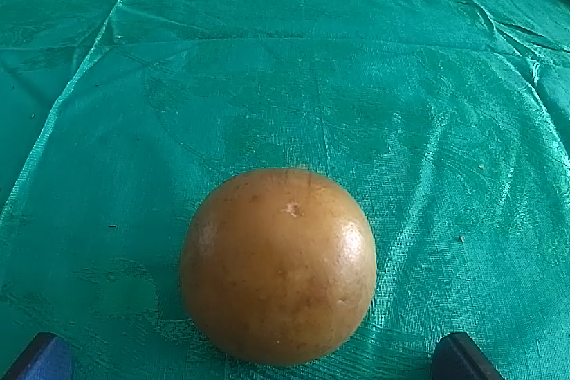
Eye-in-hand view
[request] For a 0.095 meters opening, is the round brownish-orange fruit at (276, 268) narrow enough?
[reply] Yes
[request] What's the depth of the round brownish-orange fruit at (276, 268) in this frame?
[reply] About 0.085 meters
